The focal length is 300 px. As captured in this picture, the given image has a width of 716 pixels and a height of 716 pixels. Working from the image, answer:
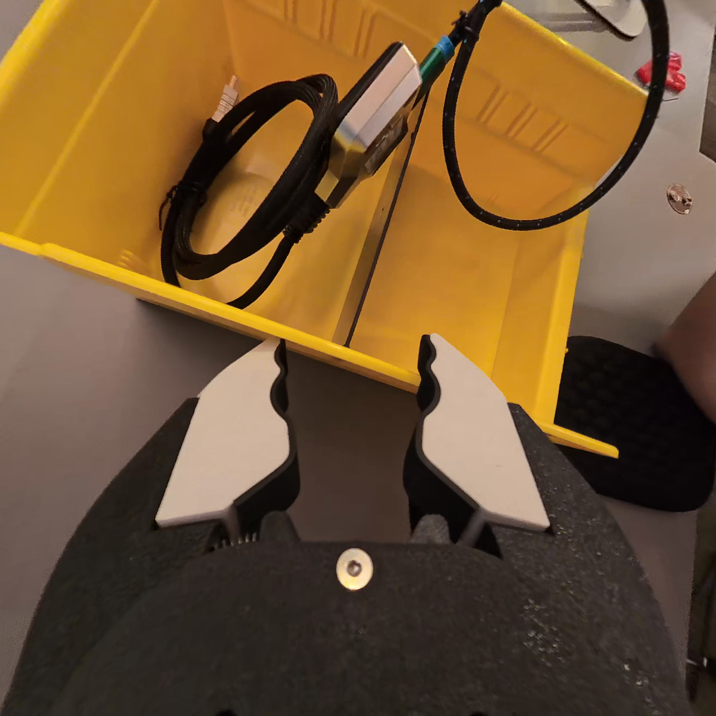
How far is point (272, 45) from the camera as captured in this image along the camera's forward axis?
7.89 inches

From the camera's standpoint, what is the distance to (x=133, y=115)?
0.15 metres

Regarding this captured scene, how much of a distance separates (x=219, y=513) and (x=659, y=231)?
1.506 feet

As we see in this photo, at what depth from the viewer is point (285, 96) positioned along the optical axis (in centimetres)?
16.3

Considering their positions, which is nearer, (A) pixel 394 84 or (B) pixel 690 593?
(A) pixel 394 84

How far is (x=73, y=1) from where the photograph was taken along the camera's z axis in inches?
4.41

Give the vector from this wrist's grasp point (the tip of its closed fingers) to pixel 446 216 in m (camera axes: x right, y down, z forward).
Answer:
(0.077, -0.112, 0.111)

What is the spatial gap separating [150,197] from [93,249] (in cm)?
5.0

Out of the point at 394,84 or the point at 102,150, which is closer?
the point at 394,84

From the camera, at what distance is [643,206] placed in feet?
1.03

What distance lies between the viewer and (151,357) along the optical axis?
19.2cm

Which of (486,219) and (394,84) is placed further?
(486,219)

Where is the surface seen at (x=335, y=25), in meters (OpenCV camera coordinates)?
(-0.014, -0.204, 0.184)

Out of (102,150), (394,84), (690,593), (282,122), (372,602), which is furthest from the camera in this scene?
(690,593)

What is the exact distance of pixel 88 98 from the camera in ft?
0.41

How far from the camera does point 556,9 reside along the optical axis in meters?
0.37

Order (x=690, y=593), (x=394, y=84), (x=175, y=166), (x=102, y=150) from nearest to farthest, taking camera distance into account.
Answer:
(x=394, y=84) → (x=102, y=150) → (x=175, y=166) → (x=690, y=593)

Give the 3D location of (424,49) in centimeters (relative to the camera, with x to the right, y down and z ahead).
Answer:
(4.1, -18.8, 18.3)

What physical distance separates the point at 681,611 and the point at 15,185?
51.2 cm

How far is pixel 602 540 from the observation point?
0.06m

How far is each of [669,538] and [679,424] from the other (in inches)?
3.99

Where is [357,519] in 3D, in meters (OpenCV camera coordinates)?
(0.000, 0.112, 0.208)

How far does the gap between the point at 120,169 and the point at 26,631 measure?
0.25 metres

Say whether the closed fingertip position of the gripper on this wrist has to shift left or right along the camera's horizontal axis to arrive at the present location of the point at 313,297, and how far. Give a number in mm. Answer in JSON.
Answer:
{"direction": "left", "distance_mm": 31}

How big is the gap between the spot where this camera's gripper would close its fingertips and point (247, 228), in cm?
7.0

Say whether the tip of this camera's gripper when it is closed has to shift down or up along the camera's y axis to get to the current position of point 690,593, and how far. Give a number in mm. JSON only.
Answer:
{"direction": "down", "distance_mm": 214}

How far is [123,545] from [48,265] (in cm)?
21.8
